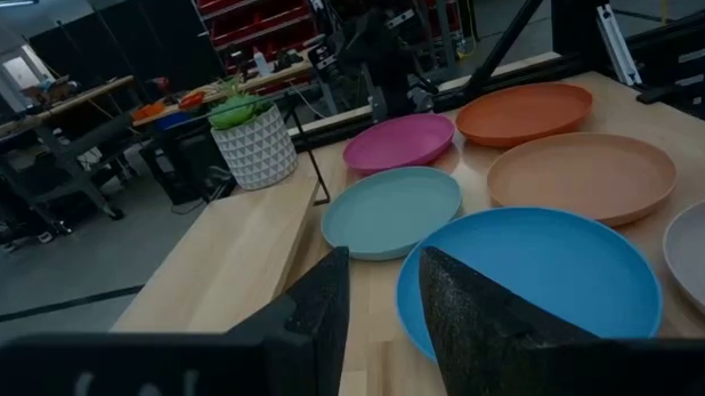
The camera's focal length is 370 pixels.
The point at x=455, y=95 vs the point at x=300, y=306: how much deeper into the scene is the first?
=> 64.7 cm
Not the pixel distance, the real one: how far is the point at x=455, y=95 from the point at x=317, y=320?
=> 71.8 cm
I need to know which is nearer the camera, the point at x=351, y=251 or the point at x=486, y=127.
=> The point at x=351, y=251
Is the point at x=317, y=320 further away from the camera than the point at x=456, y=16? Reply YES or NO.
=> NO
